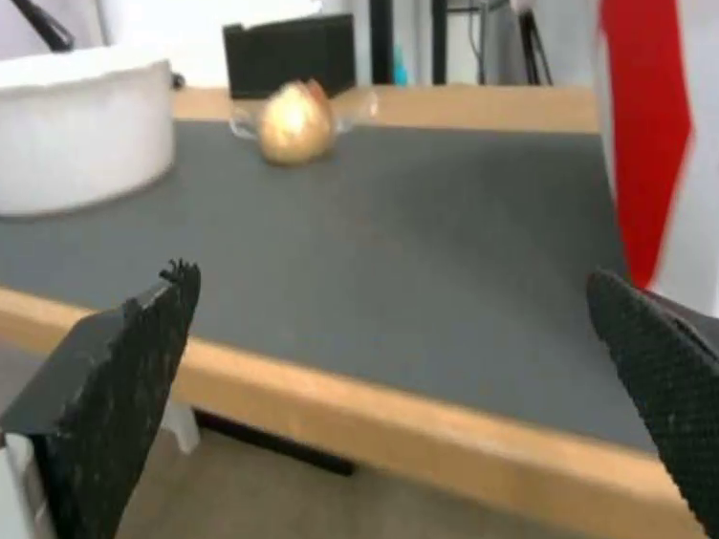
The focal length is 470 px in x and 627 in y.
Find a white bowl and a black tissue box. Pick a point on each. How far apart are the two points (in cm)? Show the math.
White bowl: pixel (54, 133), depth ≈ 40.9 cm
Black tissue box: pixel (274, 53), depth ≈ 79.8 cm
Difference across the image ≈ 22.9 cm
Depth difference = 79.8 - 40.9 = 38.9 cm
Distance = √(difference across the image² + depth difference²) = √(22.9² + 38.9²) = 45.1 cm
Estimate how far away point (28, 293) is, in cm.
35.2
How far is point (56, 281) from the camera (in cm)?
36.0
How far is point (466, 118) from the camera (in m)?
0.623
